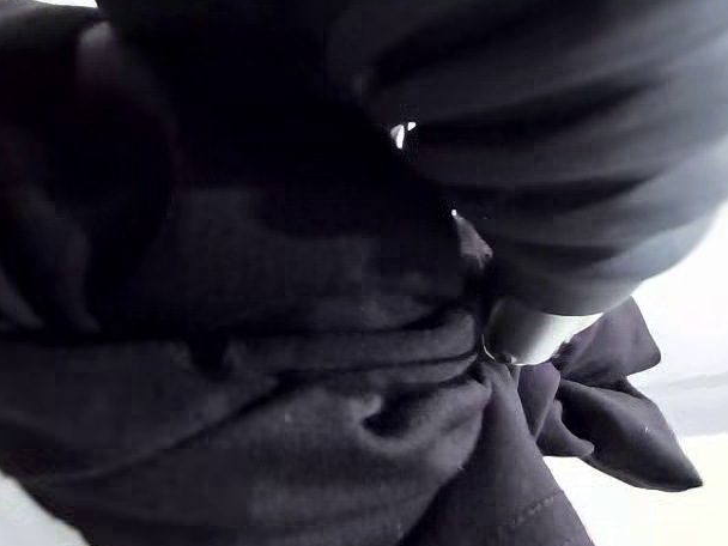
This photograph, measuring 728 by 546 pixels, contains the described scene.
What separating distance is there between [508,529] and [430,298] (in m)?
0.05

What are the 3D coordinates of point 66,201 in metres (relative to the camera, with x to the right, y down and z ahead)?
(-0.064, -0.015, 0.080)

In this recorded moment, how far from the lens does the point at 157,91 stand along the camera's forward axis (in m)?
0.08

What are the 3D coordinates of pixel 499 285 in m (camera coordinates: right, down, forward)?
(0.034, 0.003, 0.089)

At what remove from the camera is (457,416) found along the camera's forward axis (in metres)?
0.08

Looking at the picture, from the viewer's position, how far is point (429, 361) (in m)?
0.08

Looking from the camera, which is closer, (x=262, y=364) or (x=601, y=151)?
(x=601, y=151)

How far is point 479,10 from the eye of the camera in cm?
4.7

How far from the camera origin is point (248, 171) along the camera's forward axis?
0.08m

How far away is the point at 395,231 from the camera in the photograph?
0.08 metres

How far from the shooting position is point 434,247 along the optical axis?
0.08 meters

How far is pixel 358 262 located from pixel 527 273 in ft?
0.13

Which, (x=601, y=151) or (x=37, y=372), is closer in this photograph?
(x=601, y=151)

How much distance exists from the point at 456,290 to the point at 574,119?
0.04 metres

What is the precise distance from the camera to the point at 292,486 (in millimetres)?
74

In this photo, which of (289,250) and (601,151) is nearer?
(601,151)

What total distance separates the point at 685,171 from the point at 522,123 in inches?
1.01

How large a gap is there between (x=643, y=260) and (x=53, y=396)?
120mm

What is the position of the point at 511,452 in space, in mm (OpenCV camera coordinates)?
(36, 44, 87)

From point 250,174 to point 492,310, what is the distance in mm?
67

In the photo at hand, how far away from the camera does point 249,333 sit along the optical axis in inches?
3.10
